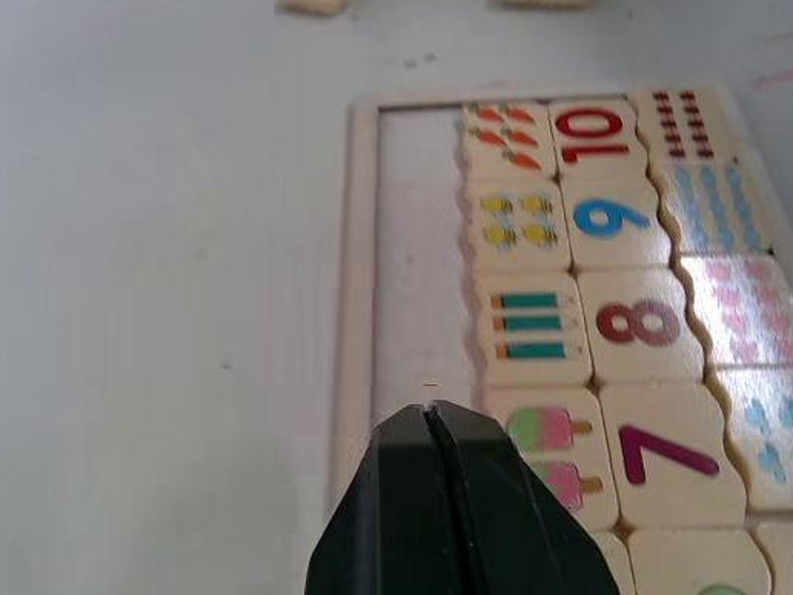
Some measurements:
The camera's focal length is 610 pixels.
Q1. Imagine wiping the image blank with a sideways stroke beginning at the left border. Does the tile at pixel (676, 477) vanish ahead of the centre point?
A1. no

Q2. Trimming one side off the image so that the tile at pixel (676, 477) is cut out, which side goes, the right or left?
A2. right

